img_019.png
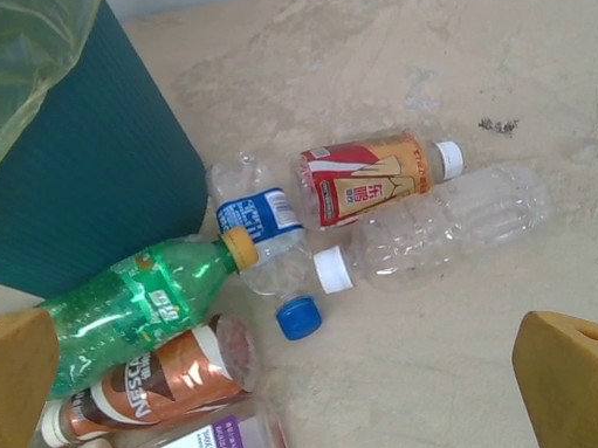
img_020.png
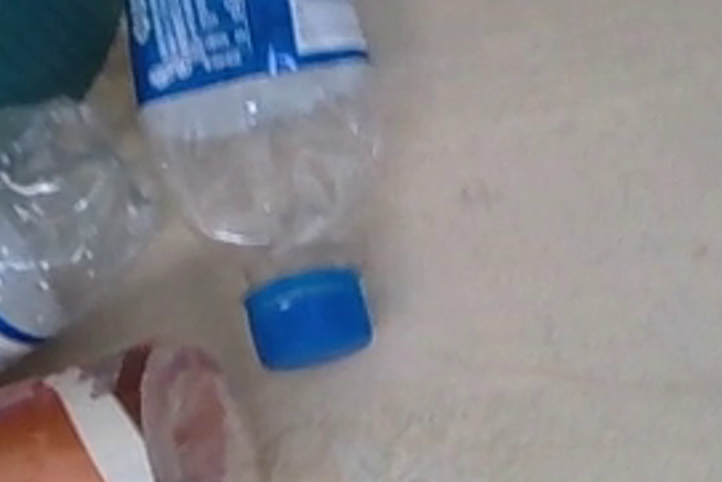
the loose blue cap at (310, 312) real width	0.03 metres.
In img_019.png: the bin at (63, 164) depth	0.27 metres.
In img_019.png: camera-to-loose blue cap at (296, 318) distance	0.33 metres.
